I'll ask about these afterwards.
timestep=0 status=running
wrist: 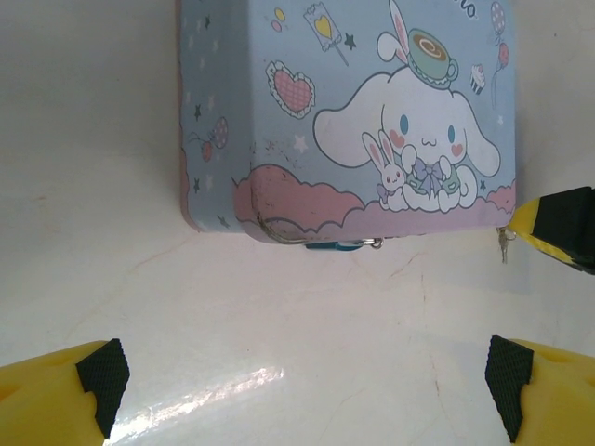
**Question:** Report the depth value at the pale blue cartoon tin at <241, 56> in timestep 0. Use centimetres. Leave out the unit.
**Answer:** 11.2

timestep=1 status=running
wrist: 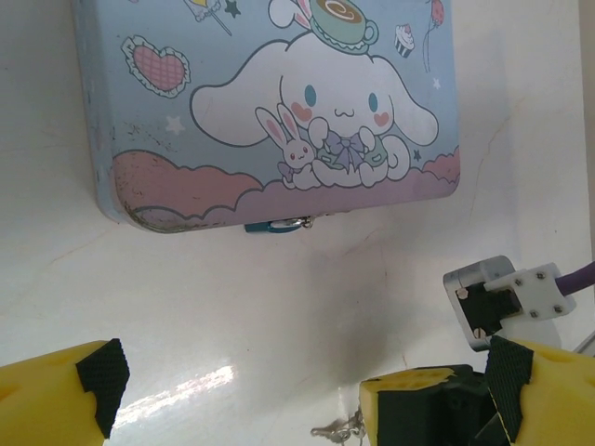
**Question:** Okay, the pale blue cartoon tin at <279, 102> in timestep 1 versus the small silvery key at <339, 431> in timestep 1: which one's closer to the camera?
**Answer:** pale blue cartoon tin

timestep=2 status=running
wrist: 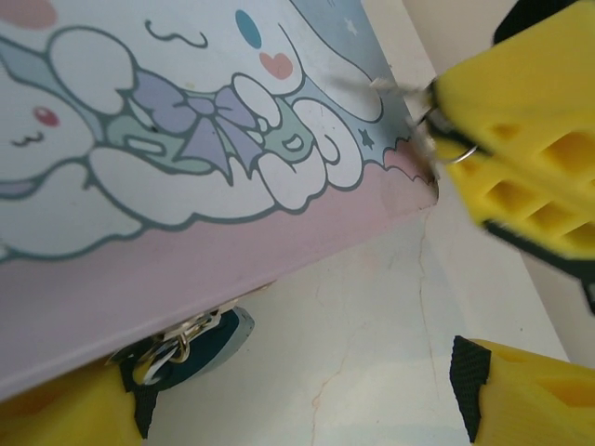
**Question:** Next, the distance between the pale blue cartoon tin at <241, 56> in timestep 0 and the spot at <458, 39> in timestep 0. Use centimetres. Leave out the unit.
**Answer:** 12.0

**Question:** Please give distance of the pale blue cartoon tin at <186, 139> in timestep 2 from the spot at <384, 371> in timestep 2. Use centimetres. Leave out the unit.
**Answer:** 17.1

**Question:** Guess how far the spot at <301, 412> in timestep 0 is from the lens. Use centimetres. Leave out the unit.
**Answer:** 21.2

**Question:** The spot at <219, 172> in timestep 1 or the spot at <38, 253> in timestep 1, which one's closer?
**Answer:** spot at <219, 172> in timestep 1

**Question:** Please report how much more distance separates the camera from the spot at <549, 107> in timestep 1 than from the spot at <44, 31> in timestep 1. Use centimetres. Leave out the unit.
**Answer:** 29.4

